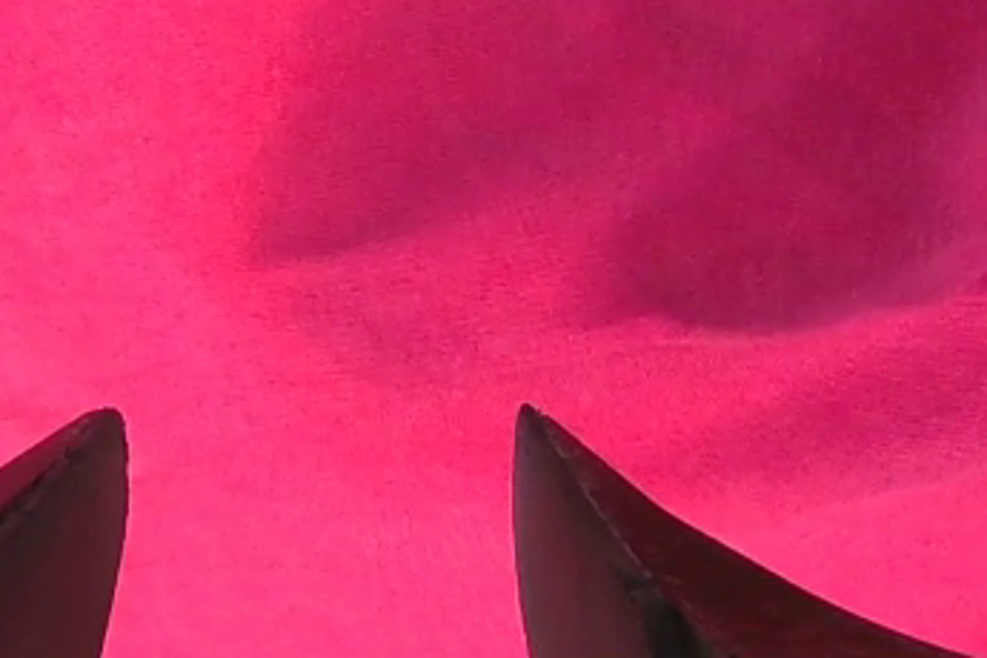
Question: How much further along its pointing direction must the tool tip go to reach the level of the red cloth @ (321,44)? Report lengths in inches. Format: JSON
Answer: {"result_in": 1.6}

